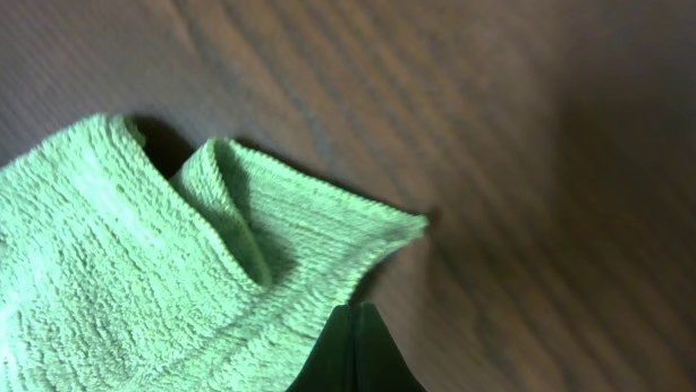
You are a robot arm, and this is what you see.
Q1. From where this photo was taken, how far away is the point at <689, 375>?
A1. That's 15.4 cm.

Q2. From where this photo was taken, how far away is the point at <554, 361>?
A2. That's 15.4 cm.

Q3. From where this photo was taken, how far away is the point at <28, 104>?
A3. That's 15.6 cm.

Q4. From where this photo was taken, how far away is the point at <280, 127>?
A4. That's 15.5 cm.

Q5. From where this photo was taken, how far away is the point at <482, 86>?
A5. That's 15.4 cm.

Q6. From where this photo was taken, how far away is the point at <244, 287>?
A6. That's 14.4 cm.

